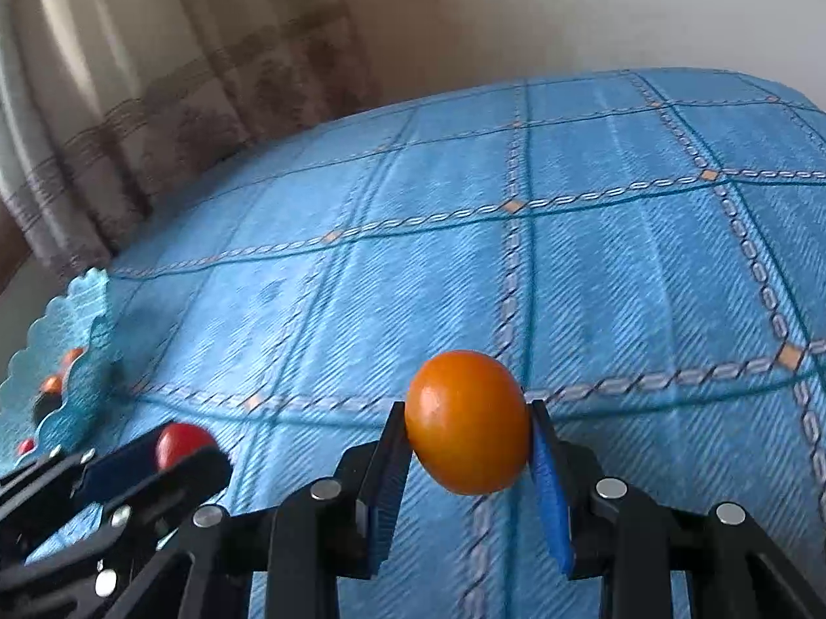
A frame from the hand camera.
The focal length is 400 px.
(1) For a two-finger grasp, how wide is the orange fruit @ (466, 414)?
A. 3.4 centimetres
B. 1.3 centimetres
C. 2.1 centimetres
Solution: A.
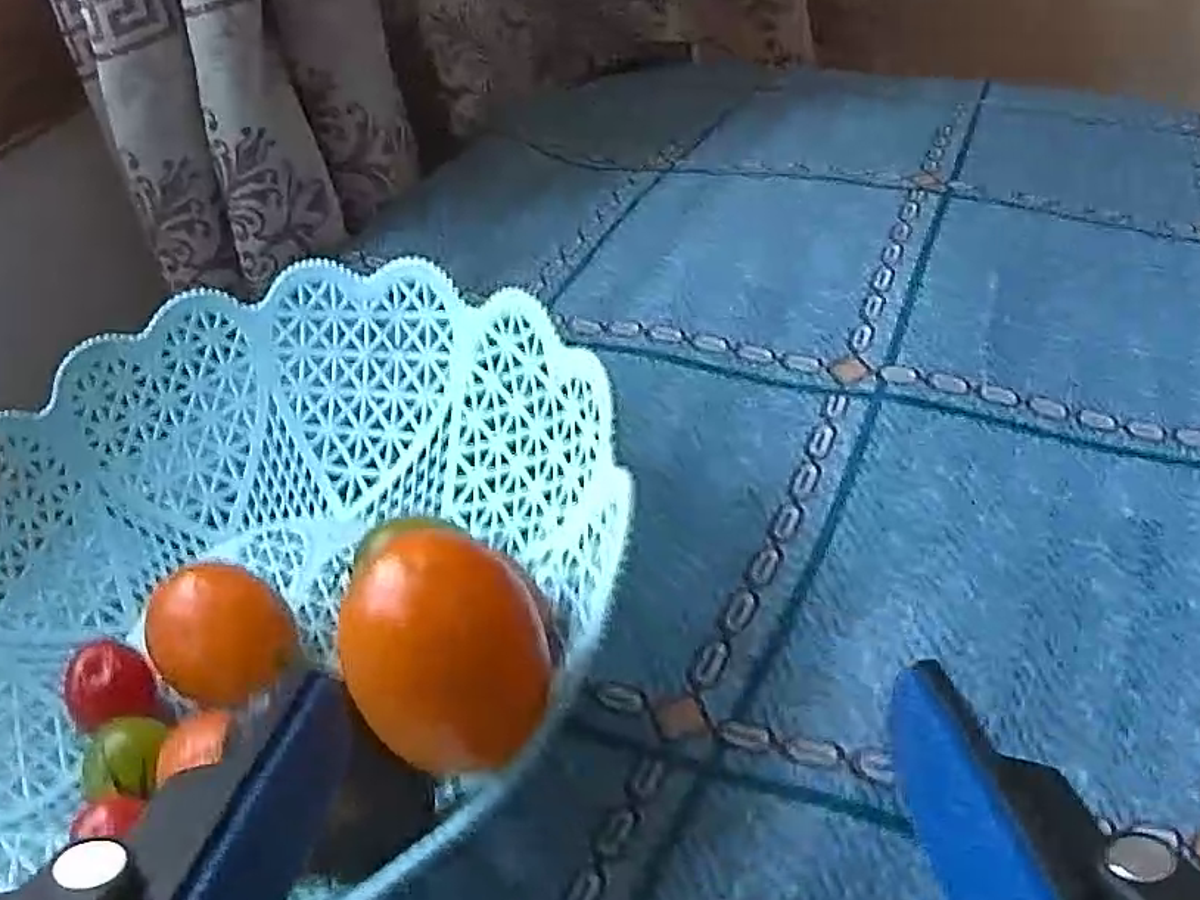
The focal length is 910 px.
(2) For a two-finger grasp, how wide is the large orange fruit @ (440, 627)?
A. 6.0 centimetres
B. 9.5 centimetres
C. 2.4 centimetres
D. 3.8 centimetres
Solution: D.
